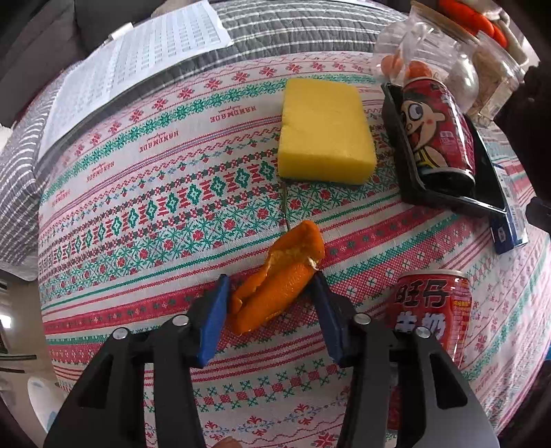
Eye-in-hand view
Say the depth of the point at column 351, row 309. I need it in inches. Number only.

3.2

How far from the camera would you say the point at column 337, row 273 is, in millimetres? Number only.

113

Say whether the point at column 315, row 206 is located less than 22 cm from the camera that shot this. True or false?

true

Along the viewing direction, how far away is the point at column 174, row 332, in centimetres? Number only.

6.7

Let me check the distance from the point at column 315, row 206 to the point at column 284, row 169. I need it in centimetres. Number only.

2.9

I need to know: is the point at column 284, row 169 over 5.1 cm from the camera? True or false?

true

